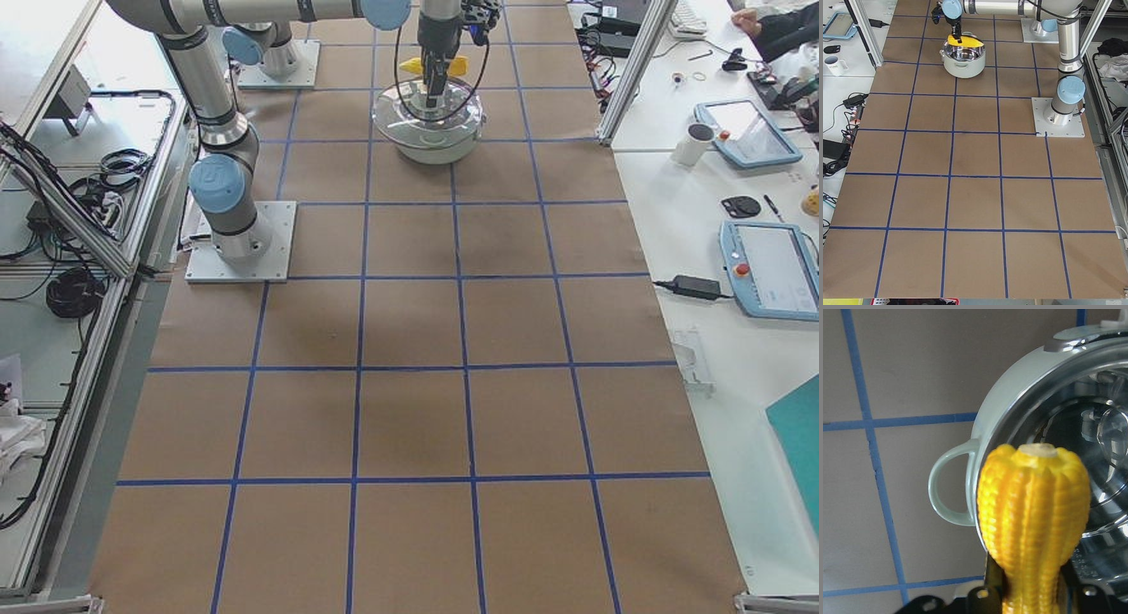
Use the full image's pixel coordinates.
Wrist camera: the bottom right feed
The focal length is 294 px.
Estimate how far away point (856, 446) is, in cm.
33.9
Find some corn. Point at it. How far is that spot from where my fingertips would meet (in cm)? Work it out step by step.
Where the fingertips would meet: pixel (1026, 567), depth ≈ 16.0 cm
Corn: pixel (1033, 519), depth ≈ 11.7 cm
Forward = object depth − fingertip depth = 11.7 − 16.0 = -4.3 cm
Right of the fingertips ≈ -0.1 cm
Down from the fingertips ≈ -3.5 cm
Straight-line distance = √(forward² + right² + down²) = √((-4.3)² + (-0.1)² + (-3.5)²) = 5.5 cm
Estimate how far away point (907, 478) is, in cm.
35.8
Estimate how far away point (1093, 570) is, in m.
0.288
